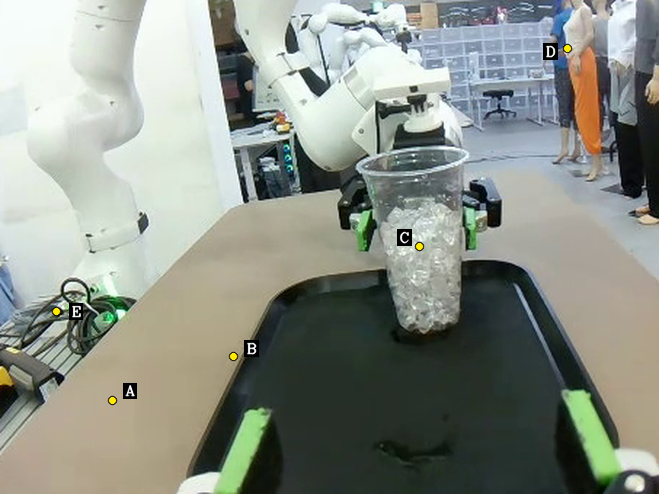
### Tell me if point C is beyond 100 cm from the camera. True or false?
False

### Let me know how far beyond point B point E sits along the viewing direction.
41.4 cm

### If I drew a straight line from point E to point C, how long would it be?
73.8 cm

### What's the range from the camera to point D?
365.5 cm

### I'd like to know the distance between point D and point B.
408.8 cm

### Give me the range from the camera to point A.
41.4 cm

